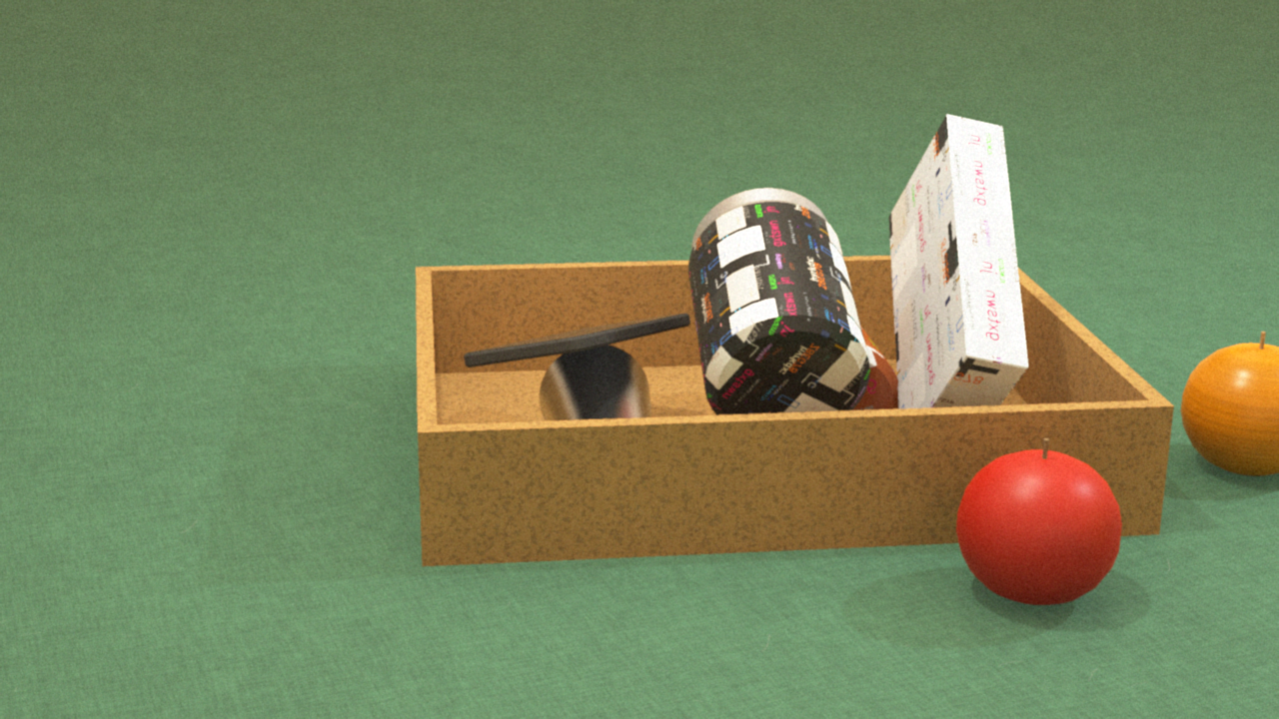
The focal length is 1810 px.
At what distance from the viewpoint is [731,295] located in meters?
0.971

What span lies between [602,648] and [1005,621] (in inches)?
7.89

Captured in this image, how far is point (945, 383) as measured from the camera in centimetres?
98.1

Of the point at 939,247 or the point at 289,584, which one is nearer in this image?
the point at 289,584

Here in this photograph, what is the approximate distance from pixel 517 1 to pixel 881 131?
1072mm

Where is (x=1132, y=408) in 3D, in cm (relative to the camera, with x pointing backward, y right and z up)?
(-96.1, 26.2, -2.6)

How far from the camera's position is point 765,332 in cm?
94.3

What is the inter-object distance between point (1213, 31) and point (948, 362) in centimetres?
187.9

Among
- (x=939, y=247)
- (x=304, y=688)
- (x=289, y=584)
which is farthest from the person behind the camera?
(x=939, y=247)

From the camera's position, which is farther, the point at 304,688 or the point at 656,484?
the point at 656,484

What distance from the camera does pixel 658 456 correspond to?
3.076 ft

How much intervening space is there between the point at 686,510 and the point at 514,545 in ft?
0.303

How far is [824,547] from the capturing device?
0.967m

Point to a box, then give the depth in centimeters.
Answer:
(957, 274), 99.5 centimeters

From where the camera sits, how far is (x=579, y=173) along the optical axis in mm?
1779

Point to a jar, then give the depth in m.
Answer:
(774, 309), 0.948 m

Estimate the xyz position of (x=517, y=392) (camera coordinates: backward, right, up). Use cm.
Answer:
(-118.1, -8.0, -2.2)

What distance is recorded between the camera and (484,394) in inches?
46.33

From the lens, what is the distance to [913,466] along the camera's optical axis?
95.7cm
